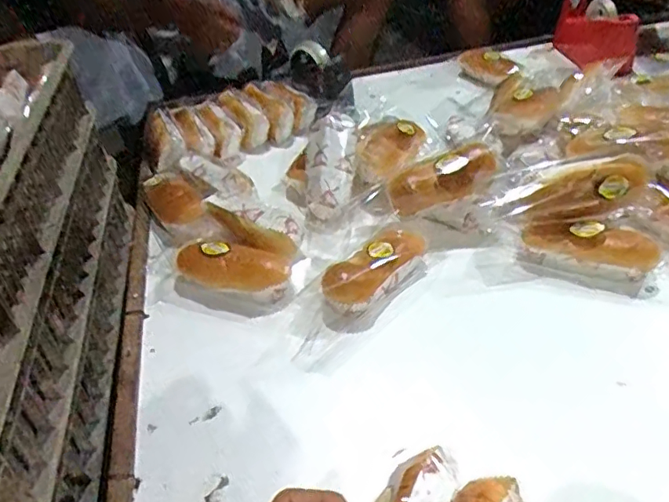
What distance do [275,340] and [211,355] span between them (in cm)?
7.1

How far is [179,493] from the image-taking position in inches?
18.87

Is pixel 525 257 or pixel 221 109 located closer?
pixel 525 257

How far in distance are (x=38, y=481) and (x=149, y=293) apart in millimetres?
277

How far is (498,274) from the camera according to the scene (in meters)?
0.655

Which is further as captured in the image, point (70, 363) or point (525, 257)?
point (525, 257)

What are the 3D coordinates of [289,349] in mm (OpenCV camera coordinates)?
(-49, 105, 589)

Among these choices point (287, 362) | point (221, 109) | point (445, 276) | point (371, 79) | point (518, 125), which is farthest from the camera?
point (371, 79)

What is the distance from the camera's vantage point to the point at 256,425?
1.716ft

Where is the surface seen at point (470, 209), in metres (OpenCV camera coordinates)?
(0.171, -0.052, 0.691)

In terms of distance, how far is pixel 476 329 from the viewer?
595 mm

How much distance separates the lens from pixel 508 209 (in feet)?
2.250

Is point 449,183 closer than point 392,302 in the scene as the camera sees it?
No

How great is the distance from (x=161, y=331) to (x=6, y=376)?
0.765 ft

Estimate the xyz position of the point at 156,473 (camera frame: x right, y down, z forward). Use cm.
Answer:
(-16.1, 20.1, 49.7)

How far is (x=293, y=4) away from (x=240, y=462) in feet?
2.647

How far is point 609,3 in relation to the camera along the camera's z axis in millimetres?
1036

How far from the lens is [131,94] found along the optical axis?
115.2cm

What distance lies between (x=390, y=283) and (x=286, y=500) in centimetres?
39.4

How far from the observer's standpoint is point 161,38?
3.321 feet

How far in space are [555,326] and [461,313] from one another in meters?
0.100

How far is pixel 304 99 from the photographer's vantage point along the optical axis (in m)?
0.914

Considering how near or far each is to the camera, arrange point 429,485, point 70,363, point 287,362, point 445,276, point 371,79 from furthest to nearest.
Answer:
point 371,79, point 445,276, point 287,362, point 70,363, point 429,485
